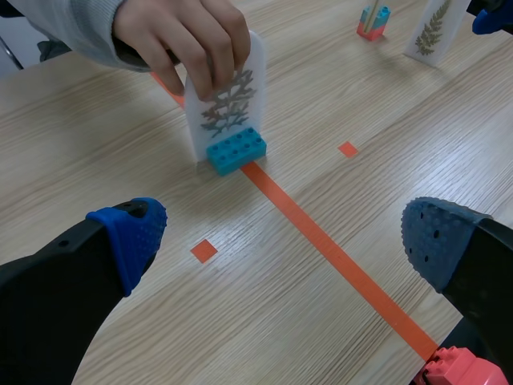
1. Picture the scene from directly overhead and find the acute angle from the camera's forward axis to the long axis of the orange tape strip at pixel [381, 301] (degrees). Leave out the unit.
42
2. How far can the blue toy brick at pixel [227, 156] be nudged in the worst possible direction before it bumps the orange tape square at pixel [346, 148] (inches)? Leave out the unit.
3.7
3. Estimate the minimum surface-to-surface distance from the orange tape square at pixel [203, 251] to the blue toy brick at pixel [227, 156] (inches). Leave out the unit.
3.0
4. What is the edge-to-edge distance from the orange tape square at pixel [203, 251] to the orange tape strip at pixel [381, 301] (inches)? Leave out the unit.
3.2
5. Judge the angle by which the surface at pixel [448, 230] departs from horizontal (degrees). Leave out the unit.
85
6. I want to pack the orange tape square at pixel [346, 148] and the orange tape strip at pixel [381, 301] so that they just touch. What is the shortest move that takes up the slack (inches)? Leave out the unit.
3.9
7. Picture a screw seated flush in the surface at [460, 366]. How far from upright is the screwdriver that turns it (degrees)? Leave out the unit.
8
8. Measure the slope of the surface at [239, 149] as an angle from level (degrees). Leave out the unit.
10
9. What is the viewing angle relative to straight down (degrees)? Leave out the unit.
32
